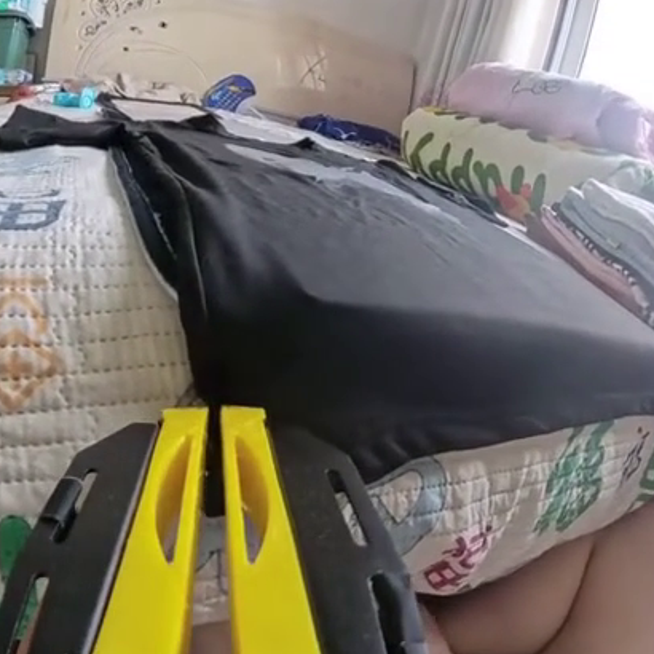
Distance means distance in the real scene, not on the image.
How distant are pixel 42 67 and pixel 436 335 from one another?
9.990ft

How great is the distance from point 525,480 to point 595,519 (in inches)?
10.03

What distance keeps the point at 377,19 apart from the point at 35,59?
2368mm

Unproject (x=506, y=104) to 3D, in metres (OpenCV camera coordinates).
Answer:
(0.829, -0.986, 1.858)

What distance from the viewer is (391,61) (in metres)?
3.20

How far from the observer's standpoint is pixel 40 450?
0.19 metres

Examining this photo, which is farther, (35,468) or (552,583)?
(552,583)

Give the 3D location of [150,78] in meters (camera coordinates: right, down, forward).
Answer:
(-1.012, -1.621, 2.504)

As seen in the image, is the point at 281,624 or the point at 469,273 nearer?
the point at 281,624

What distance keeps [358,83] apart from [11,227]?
11.193ft

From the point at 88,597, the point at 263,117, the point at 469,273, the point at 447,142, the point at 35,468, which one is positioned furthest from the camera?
the point at 263,117

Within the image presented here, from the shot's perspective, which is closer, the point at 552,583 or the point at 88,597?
the point at 88,597

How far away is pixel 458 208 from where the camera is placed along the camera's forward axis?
85.6 cm

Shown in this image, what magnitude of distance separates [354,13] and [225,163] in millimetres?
3179

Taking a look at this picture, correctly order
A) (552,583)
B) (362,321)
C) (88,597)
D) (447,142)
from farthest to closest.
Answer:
(447,142), (552,583), (362,321), (88,597)

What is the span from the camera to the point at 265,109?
2.91 m

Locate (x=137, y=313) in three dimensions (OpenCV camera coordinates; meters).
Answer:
(-0.109, -0.010, 0.246)

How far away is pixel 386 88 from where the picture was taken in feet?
10.71

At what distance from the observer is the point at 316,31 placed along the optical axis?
2881mm

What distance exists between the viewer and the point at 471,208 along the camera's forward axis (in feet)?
3.22

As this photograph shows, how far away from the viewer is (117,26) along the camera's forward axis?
229.4 cm

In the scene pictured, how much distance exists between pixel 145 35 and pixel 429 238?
2.85m

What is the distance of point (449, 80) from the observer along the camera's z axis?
9.420ft
